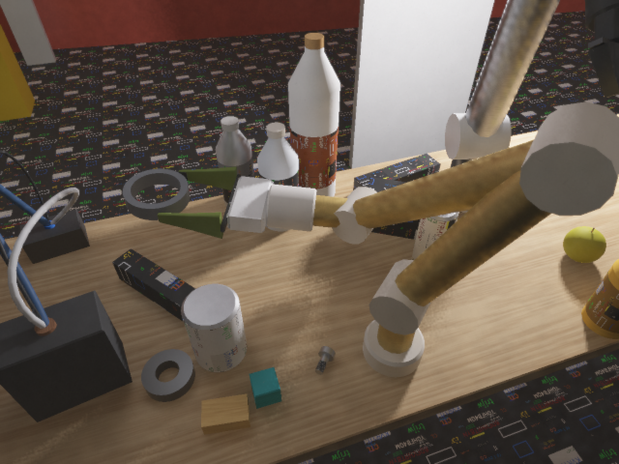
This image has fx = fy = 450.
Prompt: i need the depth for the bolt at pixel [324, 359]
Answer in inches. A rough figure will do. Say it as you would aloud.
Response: twenty-four inches

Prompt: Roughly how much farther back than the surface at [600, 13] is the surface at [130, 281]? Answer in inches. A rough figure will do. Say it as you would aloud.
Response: eleven inches

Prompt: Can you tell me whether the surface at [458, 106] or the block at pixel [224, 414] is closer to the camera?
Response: the block at pixel [224, 414]

